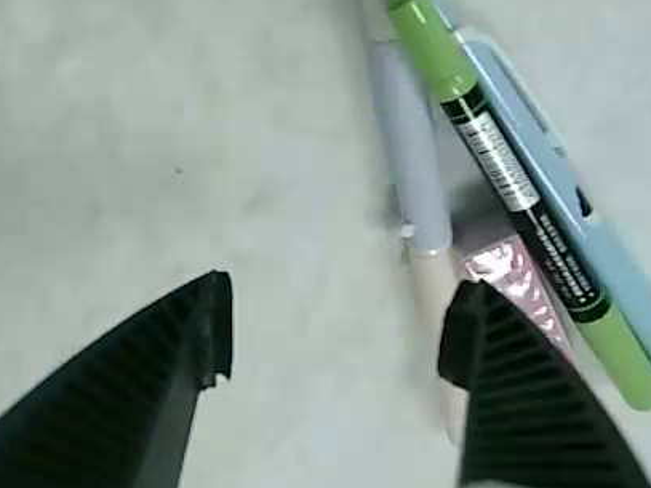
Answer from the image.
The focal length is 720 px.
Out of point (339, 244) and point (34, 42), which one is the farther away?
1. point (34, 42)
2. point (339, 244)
2. point (339, 244)
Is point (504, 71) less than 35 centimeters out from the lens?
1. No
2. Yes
2. Yes
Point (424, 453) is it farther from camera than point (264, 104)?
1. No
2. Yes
2. Yes
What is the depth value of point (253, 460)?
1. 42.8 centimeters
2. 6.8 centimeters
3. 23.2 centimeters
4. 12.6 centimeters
3. 23.2 centimeters
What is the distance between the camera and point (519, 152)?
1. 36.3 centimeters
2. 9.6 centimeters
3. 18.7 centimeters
3. 18.7 centimeters
